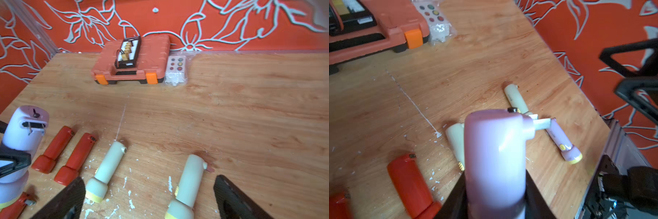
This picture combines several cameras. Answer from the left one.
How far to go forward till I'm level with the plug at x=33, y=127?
Around 0.087m.
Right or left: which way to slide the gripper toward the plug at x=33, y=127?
Left.
